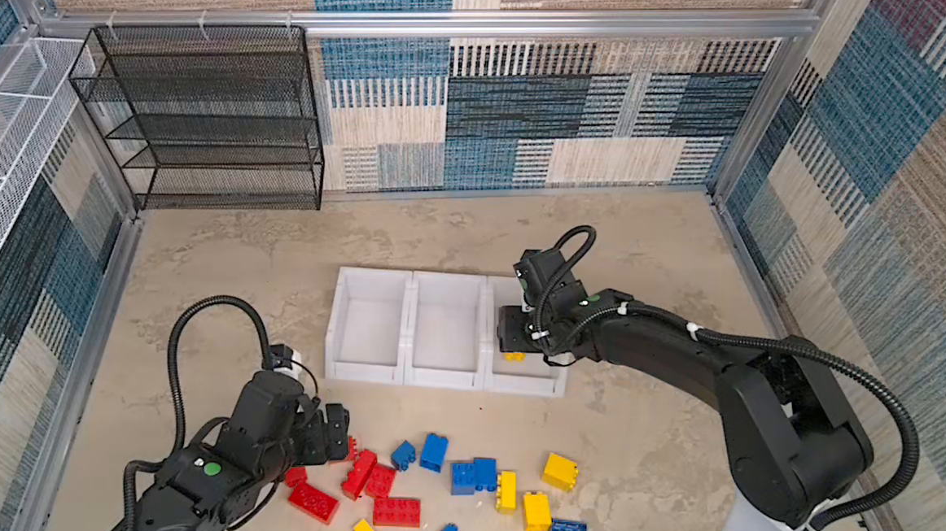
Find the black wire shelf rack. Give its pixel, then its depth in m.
(190, 117), 1.113 m
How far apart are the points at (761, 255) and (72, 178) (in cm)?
124.7
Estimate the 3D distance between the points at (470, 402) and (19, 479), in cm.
67.5
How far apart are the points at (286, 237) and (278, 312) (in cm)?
17.6
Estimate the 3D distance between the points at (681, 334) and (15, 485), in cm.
92.3
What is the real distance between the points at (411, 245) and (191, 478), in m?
0.651
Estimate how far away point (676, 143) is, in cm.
119.0
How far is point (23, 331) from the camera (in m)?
0.922
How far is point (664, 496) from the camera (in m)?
0.859
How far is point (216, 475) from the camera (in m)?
0.584
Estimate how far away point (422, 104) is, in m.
1.111
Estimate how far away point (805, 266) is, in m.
1.023
